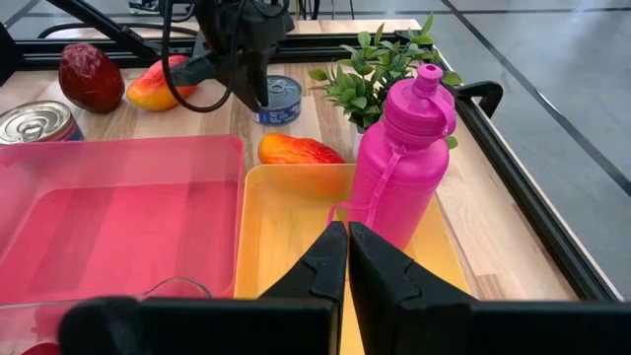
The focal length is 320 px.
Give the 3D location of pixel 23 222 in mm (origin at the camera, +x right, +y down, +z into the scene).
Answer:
(-322, 48, 348)

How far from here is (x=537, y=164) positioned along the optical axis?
1.694 m

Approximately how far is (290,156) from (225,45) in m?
0.145

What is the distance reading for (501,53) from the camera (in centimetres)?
247.8

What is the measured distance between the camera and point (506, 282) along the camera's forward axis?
1.080 feet

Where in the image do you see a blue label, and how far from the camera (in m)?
[283,99], 0.470 m

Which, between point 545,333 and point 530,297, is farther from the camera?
point 530,297

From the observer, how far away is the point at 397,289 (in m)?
0.062

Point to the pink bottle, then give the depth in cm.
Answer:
(399,168), 24.4 cm

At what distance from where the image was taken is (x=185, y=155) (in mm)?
372

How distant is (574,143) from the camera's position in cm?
182.0

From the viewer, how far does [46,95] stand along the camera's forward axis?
0.499m

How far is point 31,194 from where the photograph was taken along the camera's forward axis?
36.1cm

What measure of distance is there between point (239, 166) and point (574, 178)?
1893 mm

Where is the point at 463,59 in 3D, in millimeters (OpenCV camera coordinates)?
(1121, -899, 2405)

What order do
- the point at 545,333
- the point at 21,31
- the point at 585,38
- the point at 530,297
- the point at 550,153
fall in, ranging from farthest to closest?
1. the point at 585,38
2. the point at 21,31
3. the point at 550,153
4. the point at 530,297
5. the point at 545,333

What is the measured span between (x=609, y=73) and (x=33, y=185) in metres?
3.285

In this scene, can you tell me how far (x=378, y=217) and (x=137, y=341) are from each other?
0.851 feet

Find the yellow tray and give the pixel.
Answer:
[287,227]

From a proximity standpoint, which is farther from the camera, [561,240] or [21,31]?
[21,31]
